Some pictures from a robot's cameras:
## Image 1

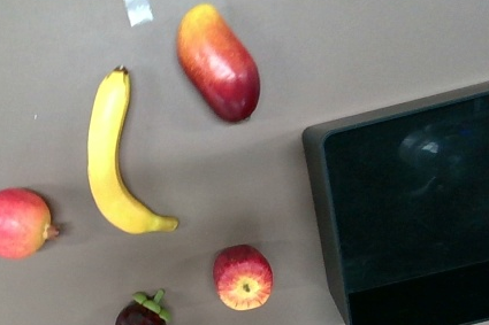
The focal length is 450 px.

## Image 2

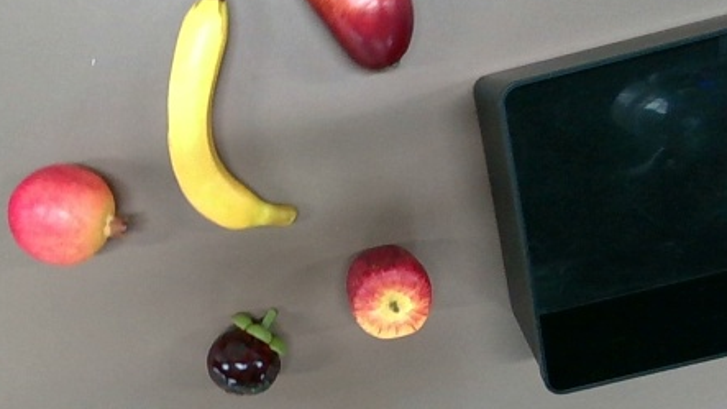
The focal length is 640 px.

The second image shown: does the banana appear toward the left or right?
Left.
